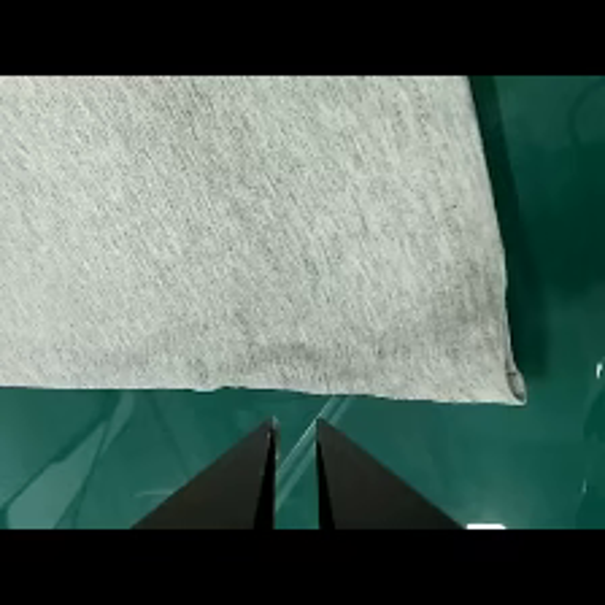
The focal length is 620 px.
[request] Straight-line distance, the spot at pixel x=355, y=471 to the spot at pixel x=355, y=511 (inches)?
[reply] 0.8 inches
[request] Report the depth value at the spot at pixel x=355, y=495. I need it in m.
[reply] 0.140 metres
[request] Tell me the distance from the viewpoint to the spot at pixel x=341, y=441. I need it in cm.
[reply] 17.3 centimetres
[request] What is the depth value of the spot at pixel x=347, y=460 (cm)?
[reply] 16.1 centimetres
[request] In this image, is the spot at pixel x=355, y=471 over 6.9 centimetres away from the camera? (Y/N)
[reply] Y
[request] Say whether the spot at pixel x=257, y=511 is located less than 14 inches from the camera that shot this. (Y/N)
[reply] Y
